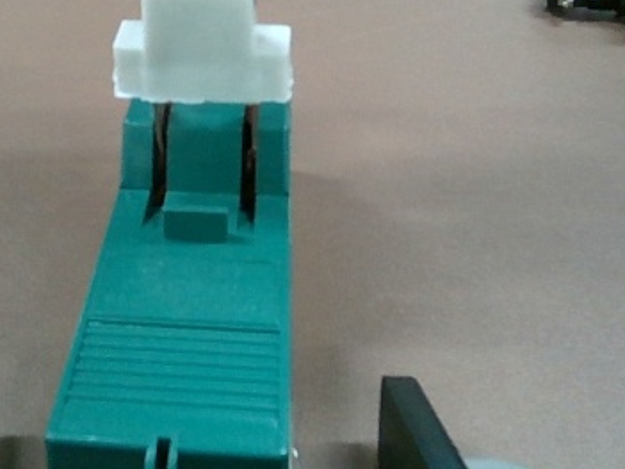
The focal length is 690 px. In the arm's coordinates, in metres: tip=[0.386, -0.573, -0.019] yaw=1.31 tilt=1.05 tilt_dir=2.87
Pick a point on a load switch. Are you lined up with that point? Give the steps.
Load switch: pixel (178, 327)
Where the gripper would land if lowered straight down: (175, 417)
Error right in the picture ≈ 0.003 m
Error up in the picture ≈ -0.007 m (as if seen from straight overhead; perspective puts the point's pixel above the landing spot)
Picture right, in the arm's axes = (cos(yaw), sin(yaw)) = (cos(1.31), sin(1.31)) = (0.258, 0.966)
Picture up, in the arm's axes = (-sin(yaw), cos(yaw)) = (-0.966, 0.258)
Move = error right × picture right + error up × picture up = 0.003 × (0.258, 0.966) + (-0.007) × (-0.966, 0.258) = (0.008, 0.001) m
Goal = tip + move = (0.386, -0.573) + (0.008, 0.001) = (0.394, -0.572) m
Distance to move = √(0.008² + 0.001²) = 0.008 m
Lined up (within 0.02 m)? 0.008 < 0.02, so yes
